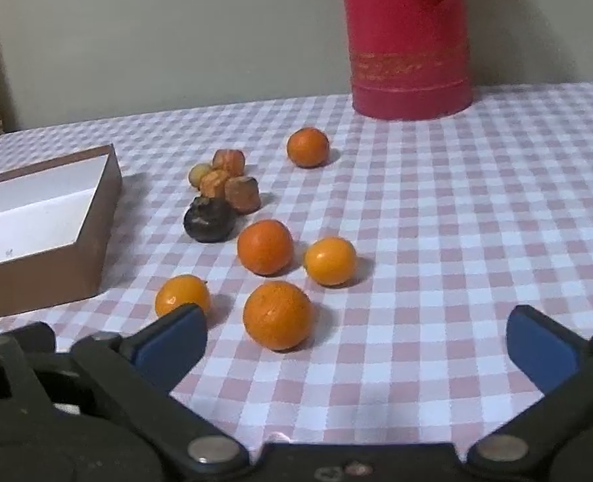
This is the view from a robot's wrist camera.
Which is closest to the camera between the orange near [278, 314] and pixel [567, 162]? the orange near [278, 314]
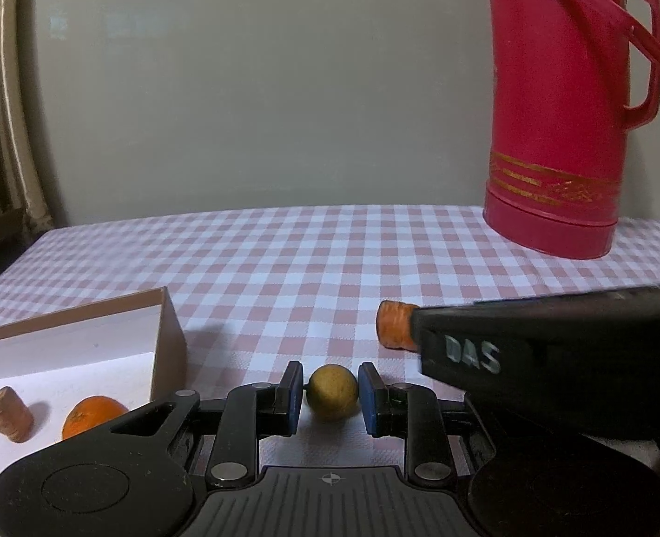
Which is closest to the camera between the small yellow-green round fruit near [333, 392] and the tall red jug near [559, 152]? the small yellow-green round fruit
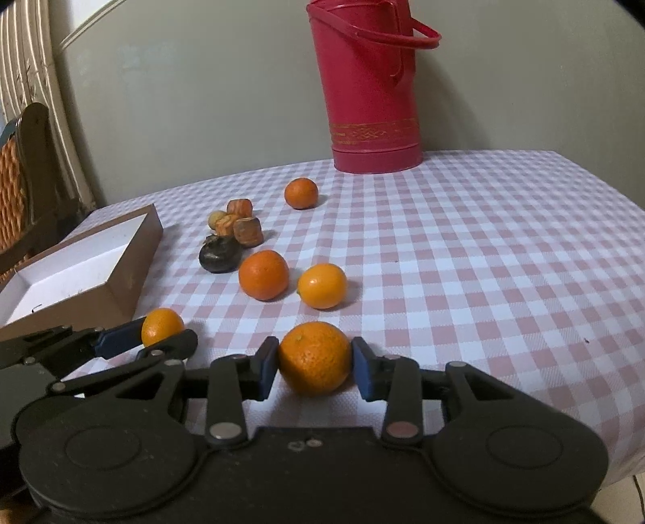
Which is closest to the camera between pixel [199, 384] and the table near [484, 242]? pixel [199, 384]
